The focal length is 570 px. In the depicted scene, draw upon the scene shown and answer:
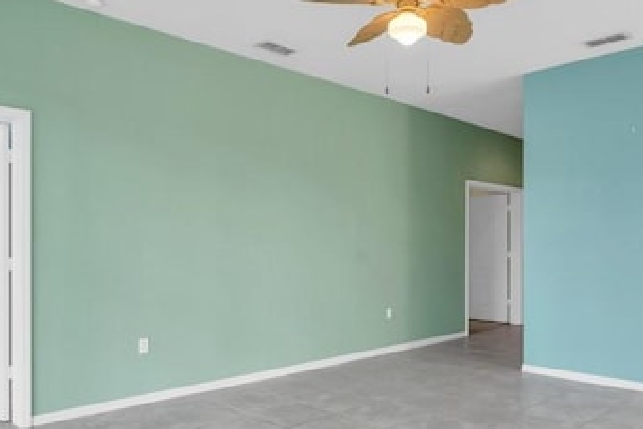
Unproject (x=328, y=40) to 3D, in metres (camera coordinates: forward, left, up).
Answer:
(4.76, -0.07, 1.40)

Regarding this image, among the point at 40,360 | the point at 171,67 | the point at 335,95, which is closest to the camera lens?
the point at 40,360

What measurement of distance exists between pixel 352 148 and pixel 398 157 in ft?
2.43

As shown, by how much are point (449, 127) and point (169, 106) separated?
383cm

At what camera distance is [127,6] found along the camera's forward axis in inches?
164

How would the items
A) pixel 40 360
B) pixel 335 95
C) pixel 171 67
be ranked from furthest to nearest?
pixel 335 95 → pixel 171 67 → pixel 40 360

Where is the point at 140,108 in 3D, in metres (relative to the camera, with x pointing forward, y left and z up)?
(4.50, 1.36, 0.79)

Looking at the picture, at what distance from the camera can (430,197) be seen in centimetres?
695

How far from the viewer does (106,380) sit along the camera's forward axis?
421 centimetres

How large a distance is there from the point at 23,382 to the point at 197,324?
1.33 m

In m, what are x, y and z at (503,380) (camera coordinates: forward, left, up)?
(4.96, -1.64, -1.49)

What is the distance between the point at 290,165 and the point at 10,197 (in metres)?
2.37

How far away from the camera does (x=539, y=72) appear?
5373mm

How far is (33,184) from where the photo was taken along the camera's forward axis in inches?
157

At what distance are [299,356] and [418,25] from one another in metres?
3.51

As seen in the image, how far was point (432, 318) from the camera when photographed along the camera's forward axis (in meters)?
6.93

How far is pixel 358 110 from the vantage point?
6.20 m

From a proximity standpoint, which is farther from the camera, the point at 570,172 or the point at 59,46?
the point at 570,172

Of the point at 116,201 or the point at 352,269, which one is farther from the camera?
the point at 352,269

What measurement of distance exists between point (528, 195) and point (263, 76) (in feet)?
8.86

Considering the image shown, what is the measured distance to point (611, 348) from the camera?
474 cm

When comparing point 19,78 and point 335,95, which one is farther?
point 335,95

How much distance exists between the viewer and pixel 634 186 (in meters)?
4.70
